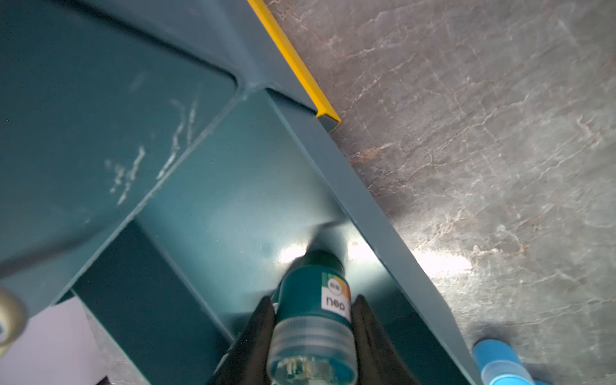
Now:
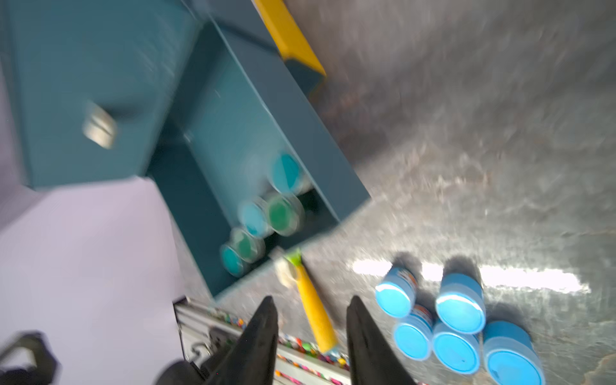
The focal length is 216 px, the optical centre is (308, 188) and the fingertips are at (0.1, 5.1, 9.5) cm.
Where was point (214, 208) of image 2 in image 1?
[187, 304]
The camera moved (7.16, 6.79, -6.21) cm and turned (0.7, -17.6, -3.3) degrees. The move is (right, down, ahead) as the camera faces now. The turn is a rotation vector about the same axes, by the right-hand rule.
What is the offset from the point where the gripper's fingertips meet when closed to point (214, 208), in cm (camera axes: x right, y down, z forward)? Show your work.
Same point in image 1: (187, 304)
Lens distortion: small
With the camera's turn undone = (187, 304) rotated by (-0.7, 17.6, 3.3) degrees = (257, 289)
Shift in y = 289 - 208 = 81 px
Pixels from centre = 289 - 188 = 101 px
Depth = (focal length * move down - pixels from centre * move ahead) / shift = (216 * 6.79 - 101 * (-6.21)) / 81 = (1466.64 - (-627.21)) / 81 = 2093.85 / 81 = 25.8 cm
Right of the camera = (x - centre x) * depth / focal length = (214 - 308) * 25.8 / 216 = -11.2 cm
Down from the camera = (y - centre y) * depth / focal length = (208 - 188) * 25.8 / 216 = 2.4 cm
From the fingertips = (right, down, depth) - fingertips = (-11.2, 2.4, 25.8) - (0.1, 5.1, 9.5) = (-11.3, -2.7, 16.3) cm
Is that point where the fingertips would close? no
